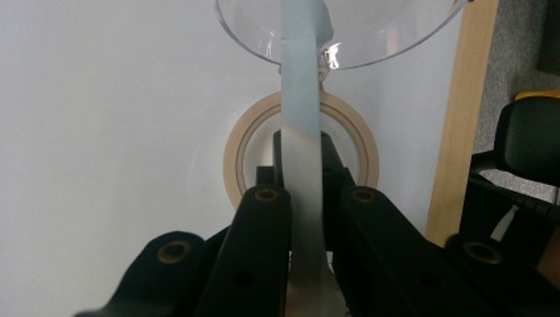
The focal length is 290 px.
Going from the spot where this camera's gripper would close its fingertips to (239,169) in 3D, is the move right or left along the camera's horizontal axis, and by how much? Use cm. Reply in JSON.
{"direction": "left", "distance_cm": 3.0}

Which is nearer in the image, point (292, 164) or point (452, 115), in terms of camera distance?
point (292, 164)

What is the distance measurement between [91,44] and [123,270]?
0.179 metres

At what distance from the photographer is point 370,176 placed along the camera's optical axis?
0.487 feet

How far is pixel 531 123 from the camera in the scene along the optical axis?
30.7 cm

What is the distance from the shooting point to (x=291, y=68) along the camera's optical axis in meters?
0.089

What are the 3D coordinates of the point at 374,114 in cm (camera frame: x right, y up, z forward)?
(8.3, 3.8, 24.7)

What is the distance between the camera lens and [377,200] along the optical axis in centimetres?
7.7

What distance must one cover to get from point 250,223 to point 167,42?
0.690 feet

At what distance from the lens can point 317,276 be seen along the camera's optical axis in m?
0.081

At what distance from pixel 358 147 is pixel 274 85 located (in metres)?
0.114

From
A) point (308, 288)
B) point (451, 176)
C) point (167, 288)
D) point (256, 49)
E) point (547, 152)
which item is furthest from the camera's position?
point (547, 152)

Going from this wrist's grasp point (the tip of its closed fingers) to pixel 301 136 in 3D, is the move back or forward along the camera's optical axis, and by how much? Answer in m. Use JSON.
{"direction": "back", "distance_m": 0.026}

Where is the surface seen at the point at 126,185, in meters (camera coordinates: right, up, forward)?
(-0.119, -0.022, 0.223)

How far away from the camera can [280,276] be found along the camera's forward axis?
0.052 m

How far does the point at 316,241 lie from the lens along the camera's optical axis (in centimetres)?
8.3

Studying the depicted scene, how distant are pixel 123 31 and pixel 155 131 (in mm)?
83

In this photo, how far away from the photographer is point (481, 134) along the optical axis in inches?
38.61

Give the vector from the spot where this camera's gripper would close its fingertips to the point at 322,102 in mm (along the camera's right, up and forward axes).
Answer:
(11, 34, 30)

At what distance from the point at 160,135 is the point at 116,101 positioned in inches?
1.69

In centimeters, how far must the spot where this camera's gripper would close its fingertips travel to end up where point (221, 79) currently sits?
15.0

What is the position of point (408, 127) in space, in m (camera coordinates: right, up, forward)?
(0.114, 0.027, 0.250)

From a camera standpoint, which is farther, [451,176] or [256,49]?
[451,176]

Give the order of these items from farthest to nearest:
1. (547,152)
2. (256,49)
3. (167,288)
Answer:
(547,152) > (256,49) > (167,288)

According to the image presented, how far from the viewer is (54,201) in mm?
217

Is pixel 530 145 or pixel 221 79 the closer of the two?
pixel 221 79

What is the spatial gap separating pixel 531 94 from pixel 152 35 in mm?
1274
